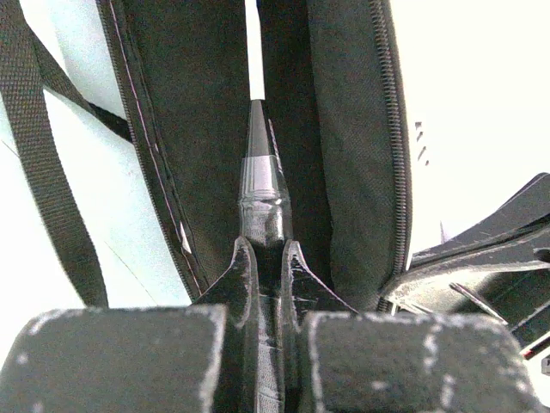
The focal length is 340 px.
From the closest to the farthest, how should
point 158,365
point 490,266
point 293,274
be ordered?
point 158,365
point 293,274
point 490,266

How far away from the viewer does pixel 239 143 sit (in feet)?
0.732

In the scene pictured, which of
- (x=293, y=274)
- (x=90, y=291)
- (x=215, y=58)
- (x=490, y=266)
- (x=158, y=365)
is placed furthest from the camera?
(x=215, y=58)

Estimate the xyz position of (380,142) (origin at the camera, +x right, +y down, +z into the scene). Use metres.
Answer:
(0.046, -0.029, 0.150)

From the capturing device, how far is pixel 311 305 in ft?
0.257

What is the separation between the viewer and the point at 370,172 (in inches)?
6.40

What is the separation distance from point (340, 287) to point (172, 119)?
0.511ft

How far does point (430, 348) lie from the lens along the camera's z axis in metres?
0.030

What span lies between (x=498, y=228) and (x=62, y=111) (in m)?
0.244

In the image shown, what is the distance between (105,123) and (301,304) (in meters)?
0.175

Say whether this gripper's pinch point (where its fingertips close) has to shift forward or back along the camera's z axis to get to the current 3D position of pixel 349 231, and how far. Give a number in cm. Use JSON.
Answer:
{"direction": "forward", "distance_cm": 5.7}

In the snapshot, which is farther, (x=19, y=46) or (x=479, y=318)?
(x=19, y=46)

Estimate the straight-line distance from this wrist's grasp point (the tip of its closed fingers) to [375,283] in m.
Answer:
0.061

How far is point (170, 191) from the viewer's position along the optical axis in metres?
0.211

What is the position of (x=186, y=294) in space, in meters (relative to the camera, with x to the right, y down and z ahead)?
(-0.069, 0.065, 0.243)

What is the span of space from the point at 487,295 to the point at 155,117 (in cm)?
21.4

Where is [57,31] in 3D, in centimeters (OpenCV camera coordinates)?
(-12.0, -9.4, 17.5)

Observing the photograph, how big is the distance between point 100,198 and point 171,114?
67 millimetres

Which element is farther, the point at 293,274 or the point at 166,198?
the point at 166,198

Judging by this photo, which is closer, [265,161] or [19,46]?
[265,161]

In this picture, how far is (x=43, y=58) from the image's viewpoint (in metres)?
0.172

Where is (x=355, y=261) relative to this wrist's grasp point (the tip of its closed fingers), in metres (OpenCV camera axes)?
(0.048, 0.016, 0.049)

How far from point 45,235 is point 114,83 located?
9.6cm

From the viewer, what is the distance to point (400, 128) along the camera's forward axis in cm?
13.7

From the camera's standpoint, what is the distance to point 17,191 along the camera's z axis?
167 millimetres

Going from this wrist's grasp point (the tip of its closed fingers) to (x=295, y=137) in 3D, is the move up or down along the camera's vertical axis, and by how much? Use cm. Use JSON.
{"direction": "up", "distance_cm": 6.5}

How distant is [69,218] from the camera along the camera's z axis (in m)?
0.178
